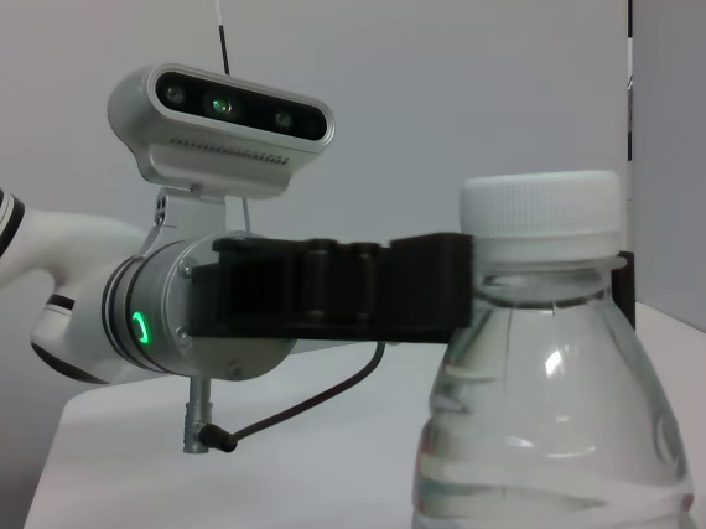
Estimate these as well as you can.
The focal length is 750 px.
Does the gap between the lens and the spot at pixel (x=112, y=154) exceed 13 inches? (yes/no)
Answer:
Yes.
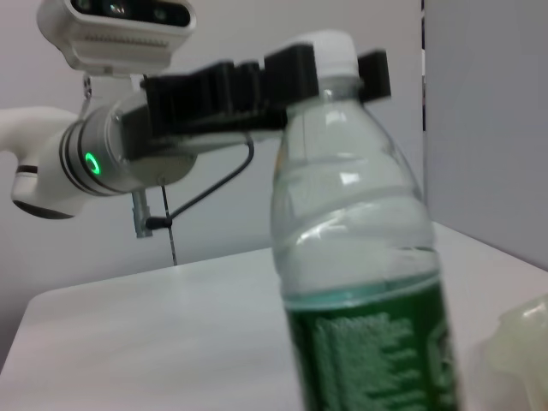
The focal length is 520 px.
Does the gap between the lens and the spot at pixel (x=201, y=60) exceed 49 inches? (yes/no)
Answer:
No.
